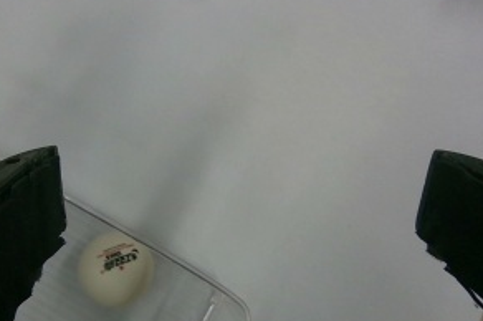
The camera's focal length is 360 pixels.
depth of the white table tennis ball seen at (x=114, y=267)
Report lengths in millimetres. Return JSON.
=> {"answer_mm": 177}
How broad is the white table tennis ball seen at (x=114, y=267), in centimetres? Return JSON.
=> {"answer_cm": 3.4}
